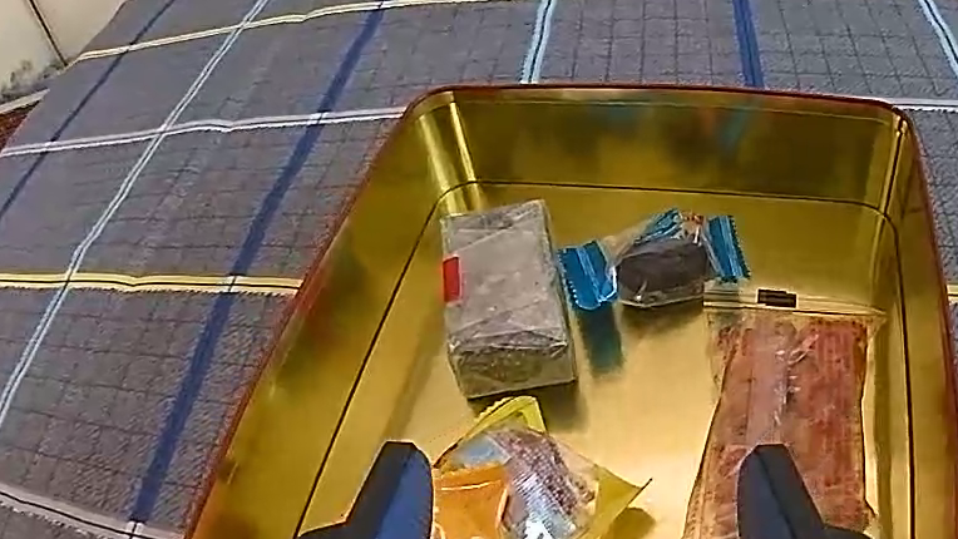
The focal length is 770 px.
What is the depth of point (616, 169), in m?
0.289
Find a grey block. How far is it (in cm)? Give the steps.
Location: (503, 298)
Endpoints: (444, 312), (562, 289)
Span in the image = √((562 - 444)² + (312 - 289)²) = 120 px
Actual span ≈ 3.6 cm
Distance from the camera = focal length × actual span / span in the image = 770 × 3.6 / 120 = 23.1 cm
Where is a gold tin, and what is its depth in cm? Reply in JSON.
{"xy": [917, 217], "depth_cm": 21.6}
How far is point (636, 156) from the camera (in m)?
0.282
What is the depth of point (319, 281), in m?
0.220
